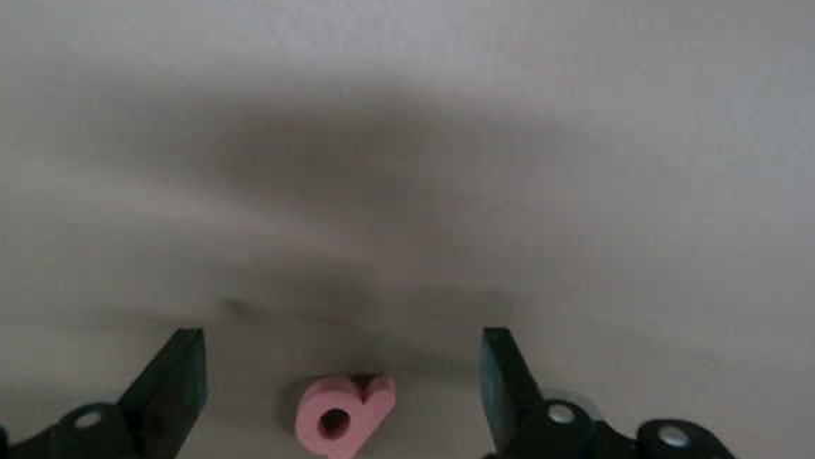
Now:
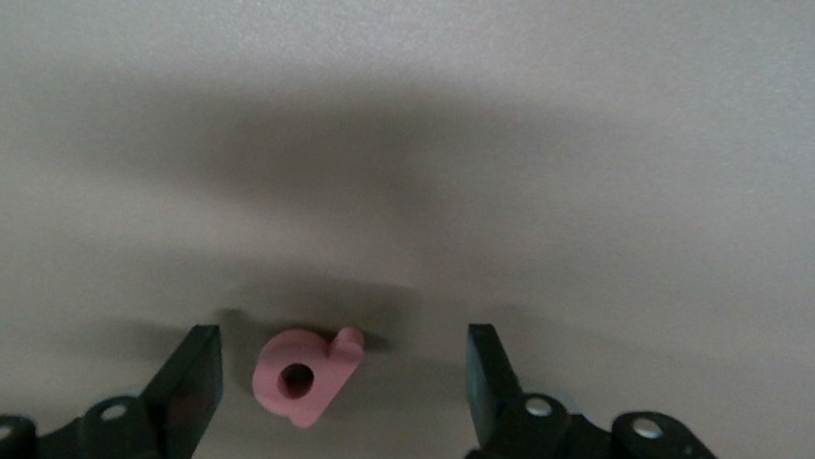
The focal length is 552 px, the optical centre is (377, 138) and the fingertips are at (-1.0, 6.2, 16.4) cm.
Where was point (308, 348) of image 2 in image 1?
[345, 395]
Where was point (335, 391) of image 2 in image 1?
[370, 432]
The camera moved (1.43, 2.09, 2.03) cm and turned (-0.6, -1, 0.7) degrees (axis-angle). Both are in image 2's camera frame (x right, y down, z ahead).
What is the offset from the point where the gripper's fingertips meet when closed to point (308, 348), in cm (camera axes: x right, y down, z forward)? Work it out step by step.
Match in image 1: (345, 395)
Lens distortion: small
Corrected for the turn = (345, 395) rotated by (0.6, 1, -0.7) degrees = (358, 388)
Shift in x = 358 - 308 = 50 px
Pixels from centre = 358 - 377 = -19 px
Depth = (focal length · move right - pixels from centre · move ahead) / shift = (552 · 1.43 - (-19) · 2.03) / 50 = (789.36 - (-38.57)) / 50 = 827.93 / 50 = 16.6 cm
Right of the camera = (x - centre x) · depth / focal length = (308 - 377) · 16.6 / 552 = -2.1 cm
Down from the camera = (y - centre y) · depth / focal length = (348 - 138) · 16.6 / 552 = 6.3 cm
From the fingertips = (right, down, depth) - fingertips = (-2.1, 6.3, 16.6) - (-1.0, 6.2, 16.4) = (-1.1, 0.1, 0.2) cm
Between the fingers? yes
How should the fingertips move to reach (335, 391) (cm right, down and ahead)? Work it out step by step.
Match in image 1: (370, 432)
Lens distortion: small
Corrected for the turn = (370, 432) rotated by (0.6, 1, -0.7) degrees = (383, 425)
Shift in x = 383 - 335 = 48 px
Pixels from centre = 383 - 377 = 6 px
Depth = (focal length · move right - pixels from centre · move ahead) / shift = (552 · 1.43 - 6 · 2.03) / 48 = (789.36 - 12.18) / 48 = 777.18 / 48 = 16.2 cm
Right of the camera = (x - centre x) · depth / focal length = (335 - 377) · 16.2 / 552 = -1.2 cm
Down from the camera = (y - centre y) · depth / focal length = (391 - 138) · 16.2 / 552 = 7.4 cm
From the fingertips = (right, down, depth) - fingertips = (-1.2, 7.4, 16.2) - (-1.0, 6.2, 16.4) = (-0.2, 1.2, -0.2) cm
Between the fingers? maybe
